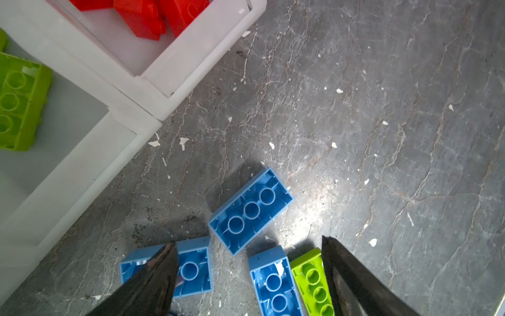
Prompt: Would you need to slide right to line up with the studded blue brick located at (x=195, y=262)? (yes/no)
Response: No.

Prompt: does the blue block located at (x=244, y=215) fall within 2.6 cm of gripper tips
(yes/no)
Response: No.

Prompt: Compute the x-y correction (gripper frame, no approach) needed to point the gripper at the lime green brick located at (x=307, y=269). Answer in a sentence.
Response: The gripper should go 5.0 cm right and 7.1 cm down.

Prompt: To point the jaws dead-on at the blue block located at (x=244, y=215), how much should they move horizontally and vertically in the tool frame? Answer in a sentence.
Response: Aligning the claw with the blue block located at (x=244, y=215) in the end effector's frame takes 0.5 cm left and 2.1 cm down.

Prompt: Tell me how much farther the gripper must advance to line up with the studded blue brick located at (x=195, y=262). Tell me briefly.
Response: 2.6 cm ahead.

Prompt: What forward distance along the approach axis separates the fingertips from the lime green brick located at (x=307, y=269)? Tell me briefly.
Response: About 3.4 cm, forward only.

